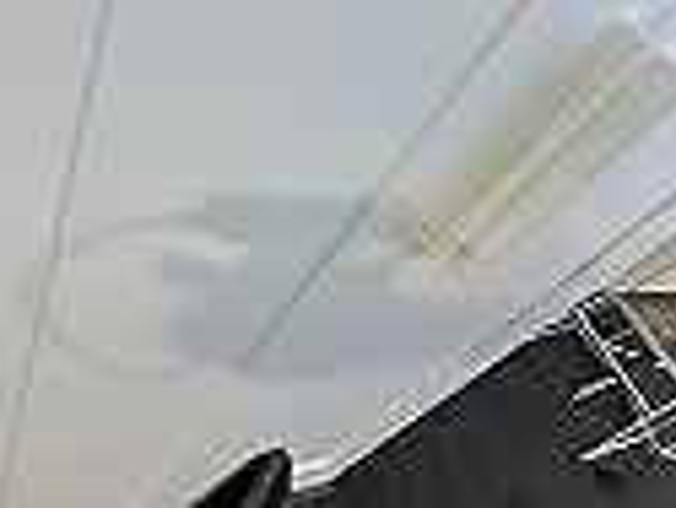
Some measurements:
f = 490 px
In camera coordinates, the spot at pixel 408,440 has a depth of 54 inches.
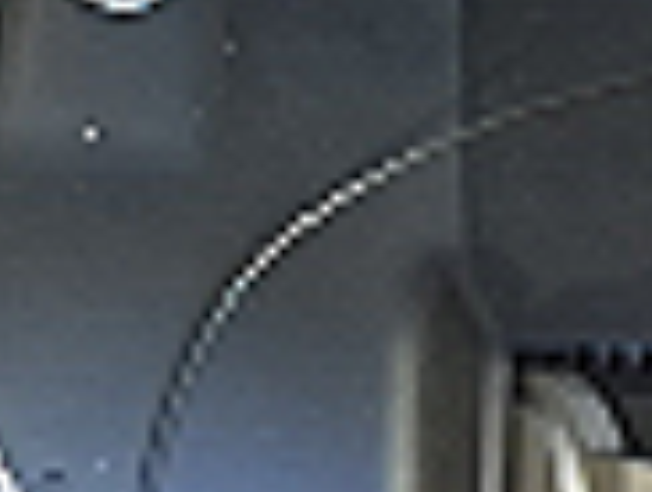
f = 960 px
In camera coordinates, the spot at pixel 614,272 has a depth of 20 inches.
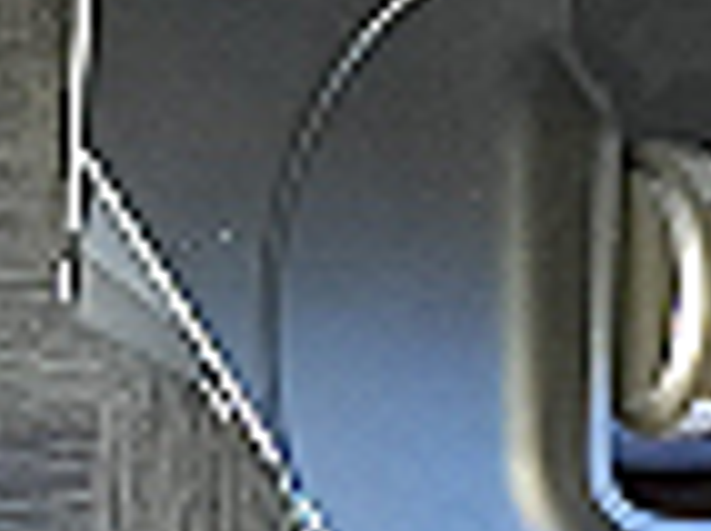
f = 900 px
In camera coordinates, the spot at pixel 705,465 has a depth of 18 inches.
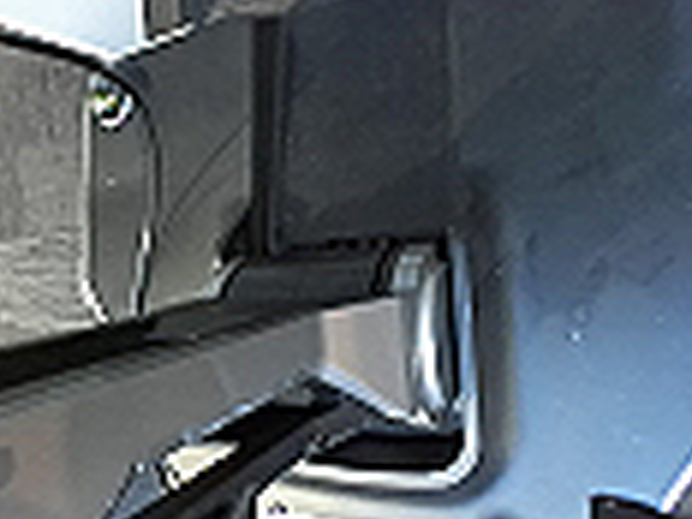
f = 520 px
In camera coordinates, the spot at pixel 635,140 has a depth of 14 inches.
